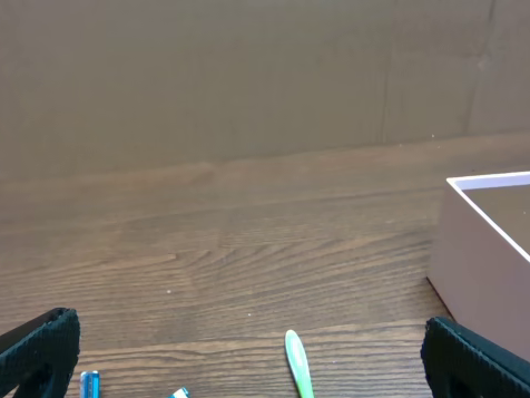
The toothbrush: still ahead of the fingertips after they advance 8.3 cm in the direction they face? Yes or no? -> Yes
The toothbrush: left or right of the hand? Tell me briefly. -> The toothbrush is positioned to the gripper's right.
Hand frame: the toothbrush's up/down offset from the tool axis (cm)? Use a full sentence. -> For the arm to point straight at the toothbrush, its up/down shift in the gripper's own frame is 15.2 cm down.
